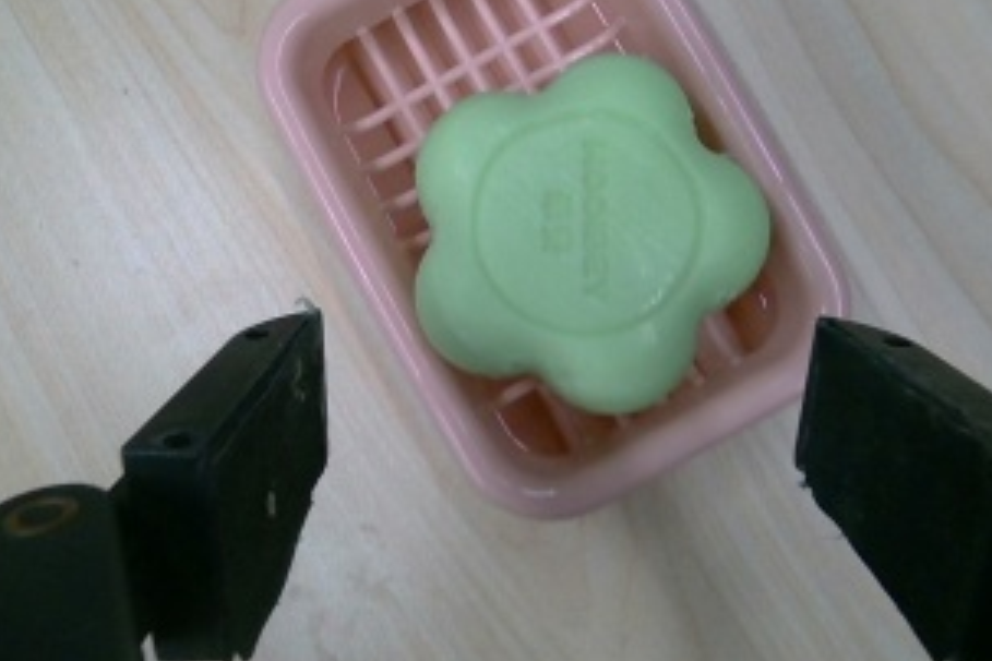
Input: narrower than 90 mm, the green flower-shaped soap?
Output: yes
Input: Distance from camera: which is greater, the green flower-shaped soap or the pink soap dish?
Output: the pink soap dish
